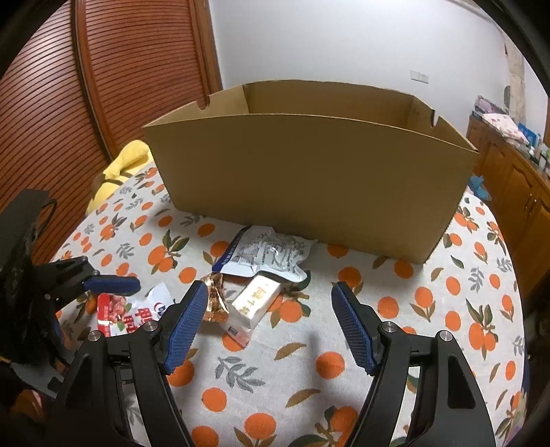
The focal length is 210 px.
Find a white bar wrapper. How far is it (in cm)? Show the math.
Location: (251, 304)
Edges: (235, 298), (263, 315)
Apparent size = √((263 − 235)² + (315 − 298)²) = 33 px
True size ≈ 2.5 cm
Distance = focal length × true size ÷ apparent size = 210 × 2.5 ÷ 33 = 15.9 cm
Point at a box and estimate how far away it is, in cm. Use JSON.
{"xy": [350, 165], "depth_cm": 13.2}
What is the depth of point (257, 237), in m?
0.202
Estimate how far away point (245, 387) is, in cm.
11.7
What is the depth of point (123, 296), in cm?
16.8
